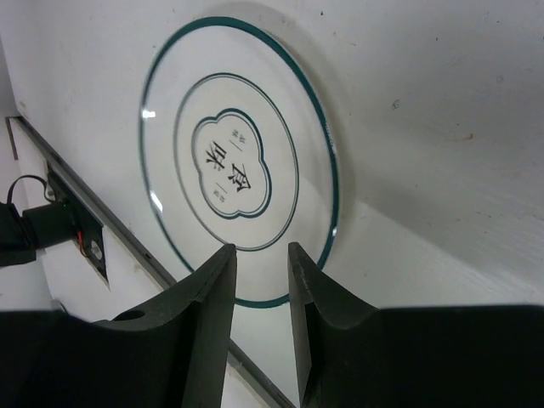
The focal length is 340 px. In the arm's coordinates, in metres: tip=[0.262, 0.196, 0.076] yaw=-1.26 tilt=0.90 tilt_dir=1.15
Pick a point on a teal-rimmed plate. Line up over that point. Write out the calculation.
Teal-rimmed plate: pixel (239, 159)
Going straight down, the gripper lands at: (329, 218)
Gap right in the picture ≈ -0.069 m
Gap up in the picture ≈ 0.025 m
Picture right, in the arm's axes = (cos(yaw), sin(yaw)) = (cos(-1.26), sin(-1.26)) = (0.306, -0.952)
Picture up, in the arm's axes = (-sin(yaw), cos(yaw)) = (0.952, 0.306)
Move = gap right * picture right + gap up * picture up = -0.069 * (0.306, -0.952) + 0.025 * (0.952, 0.306) = (0.003, 0.073) m
Target = tip + move = (0.262, 0.196) + (0.003, 0.073) = (0.265, 0.269) m
Length of the move = sqrt(0.003^2 + 0.073^2) = 0.073 m
Lined up before moving (within 0.02 m)? 0.073 >= 0.02, so no
